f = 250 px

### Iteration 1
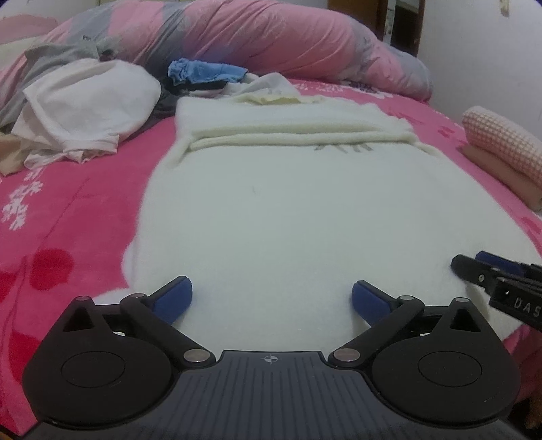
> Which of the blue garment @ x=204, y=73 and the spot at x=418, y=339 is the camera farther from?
blue garment @ x=204, y=73
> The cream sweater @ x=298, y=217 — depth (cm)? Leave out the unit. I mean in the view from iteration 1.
20.9
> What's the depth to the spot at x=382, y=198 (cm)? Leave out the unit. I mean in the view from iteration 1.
24.1

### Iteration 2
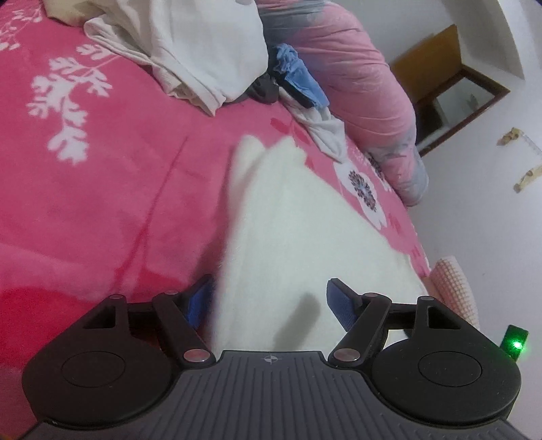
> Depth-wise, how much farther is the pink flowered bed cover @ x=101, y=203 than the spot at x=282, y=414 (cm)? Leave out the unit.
7.4
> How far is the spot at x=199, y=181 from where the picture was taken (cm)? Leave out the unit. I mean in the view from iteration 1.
24.4
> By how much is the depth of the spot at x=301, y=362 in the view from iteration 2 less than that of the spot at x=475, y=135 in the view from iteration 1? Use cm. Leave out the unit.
34.5

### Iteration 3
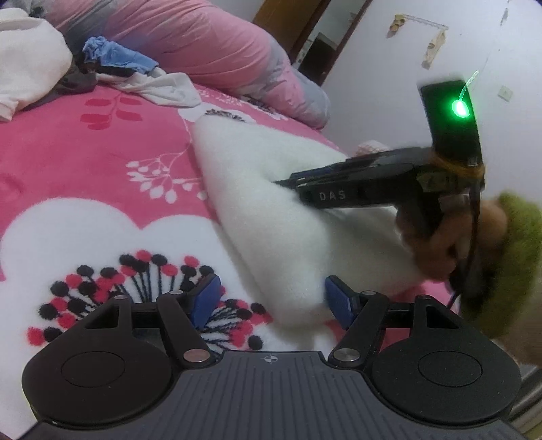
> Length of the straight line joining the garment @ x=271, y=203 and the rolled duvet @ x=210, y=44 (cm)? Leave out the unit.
66.6
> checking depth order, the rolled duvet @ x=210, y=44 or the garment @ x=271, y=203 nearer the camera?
garment

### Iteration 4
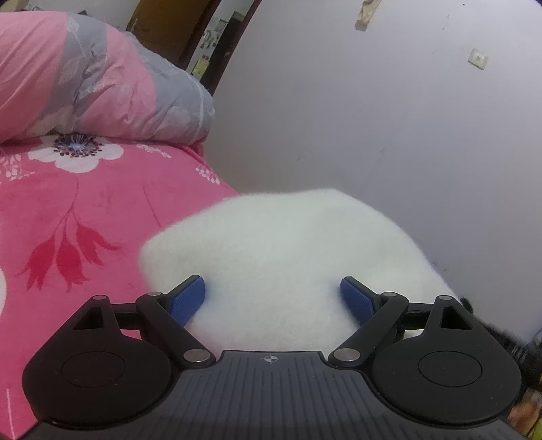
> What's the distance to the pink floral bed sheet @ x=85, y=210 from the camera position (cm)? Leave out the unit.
29.0
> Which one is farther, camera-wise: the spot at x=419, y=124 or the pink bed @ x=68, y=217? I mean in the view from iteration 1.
spot at x=419, y=124

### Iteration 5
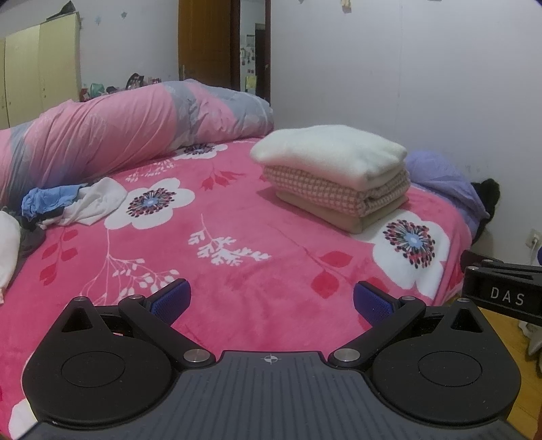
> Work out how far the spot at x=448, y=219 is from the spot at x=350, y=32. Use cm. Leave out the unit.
136.0
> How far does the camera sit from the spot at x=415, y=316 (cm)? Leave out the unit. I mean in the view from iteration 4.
8.6
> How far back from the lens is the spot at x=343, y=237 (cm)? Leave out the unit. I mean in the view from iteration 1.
19.3
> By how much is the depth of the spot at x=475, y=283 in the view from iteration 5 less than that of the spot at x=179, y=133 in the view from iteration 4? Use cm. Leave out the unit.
53.5
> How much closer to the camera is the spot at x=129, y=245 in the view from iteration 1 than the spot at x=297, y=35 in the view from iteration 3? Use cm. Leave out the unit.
205.4
